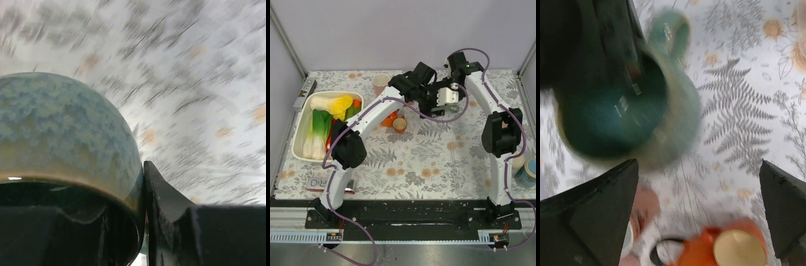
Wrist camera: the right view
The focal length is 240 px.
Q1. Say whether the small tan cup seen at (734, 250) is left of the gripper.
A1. no

